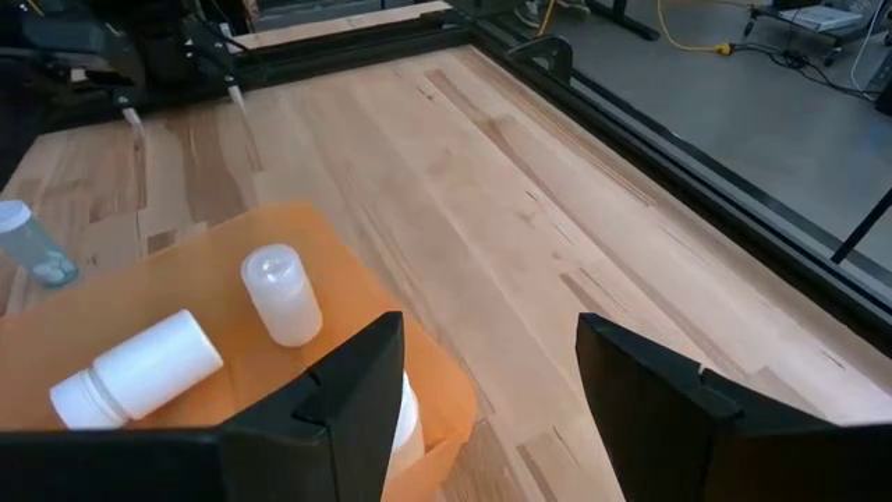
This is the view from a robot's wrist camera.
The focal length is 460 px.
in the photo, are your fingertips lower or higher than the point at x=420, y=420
higher
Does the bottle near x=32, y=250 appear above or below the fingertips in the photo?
above
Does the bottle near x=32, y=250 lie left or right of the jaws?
left
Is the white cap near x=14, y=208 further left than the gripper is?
yep
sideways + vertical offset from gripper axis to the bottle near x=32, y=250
29.3 cm left; 4.8 cm down
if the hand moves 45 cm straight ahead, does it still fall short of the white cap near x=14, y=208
nope
